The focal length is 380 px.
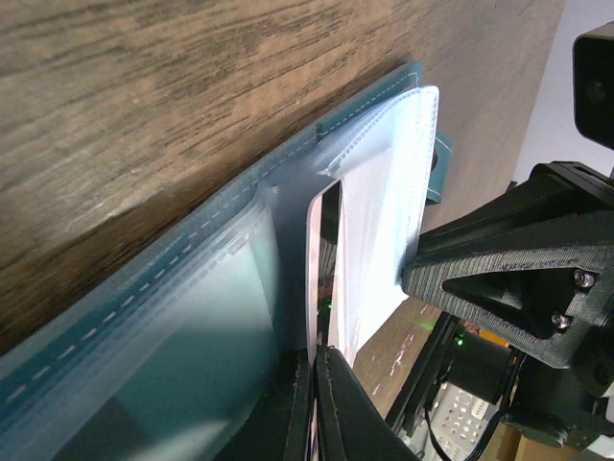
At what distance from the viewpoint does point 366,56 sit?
0.323 ft

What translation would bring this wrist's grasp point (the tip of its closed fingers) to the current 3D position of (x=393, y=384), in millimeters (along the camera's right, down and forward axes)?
(62, 79, 187)

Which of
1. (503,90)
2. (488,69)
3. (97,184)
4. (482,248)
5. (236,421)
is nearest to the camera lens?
(97,184)

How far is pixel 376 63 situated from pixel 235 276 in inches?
2.82

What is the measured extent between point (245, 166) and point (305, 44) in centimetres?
2.8

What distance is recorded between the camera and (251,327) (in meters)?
0.078

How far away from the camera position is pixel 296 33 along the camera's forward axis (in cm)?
7.4

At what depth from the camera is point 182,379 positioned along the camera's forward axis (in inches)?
2.61

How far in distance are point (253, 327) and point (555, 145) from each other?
1.932ft

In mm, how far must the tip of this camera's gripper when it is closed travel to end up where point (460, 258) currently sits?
77

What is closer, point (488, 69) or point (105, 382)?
point (105, 382)

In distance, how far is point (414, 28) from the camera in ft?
0.383

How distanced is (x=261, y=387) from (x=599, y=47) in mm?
164

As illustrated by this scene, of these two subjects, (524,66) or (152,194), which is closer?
(152,194)

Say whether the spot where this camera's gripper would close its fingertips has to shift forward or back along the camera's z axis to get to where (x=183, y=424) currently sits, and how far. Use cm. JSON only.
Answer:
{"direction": "back", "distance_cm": 2.6}

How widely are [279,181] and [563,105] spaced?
22.21 inches

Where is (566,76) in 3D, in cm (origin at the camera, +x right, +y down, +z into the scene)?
(32.6, -20.1, 47.4)

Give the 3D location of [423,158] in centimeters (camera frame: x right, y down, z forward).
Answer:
(3.8, -2.5, 12.7)

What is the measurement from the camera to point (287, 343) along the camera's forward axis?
0.089 metres

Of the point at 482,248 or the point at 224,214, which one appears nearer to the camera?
the point at 224,214

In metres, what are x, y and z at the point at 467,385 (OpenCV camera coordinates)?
(0.168, 0.162, 0.399)

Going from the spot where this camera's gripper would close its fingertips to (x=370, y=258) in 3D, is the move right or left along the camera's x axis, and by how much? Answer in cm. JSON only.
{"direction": "right", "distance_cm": 1.8}

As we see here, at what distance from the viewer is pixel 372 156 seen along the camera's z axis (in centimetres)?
9.8

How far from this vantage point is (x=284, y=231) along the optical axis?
0.256ft

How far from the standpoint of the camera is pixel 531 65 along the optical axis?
13.55 inches

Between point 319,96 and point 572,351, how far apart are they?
0.146 m

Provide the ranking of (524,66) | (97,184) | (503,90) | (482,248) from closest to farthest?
(97,184)
(482,248)
(503,90)
(524,66)
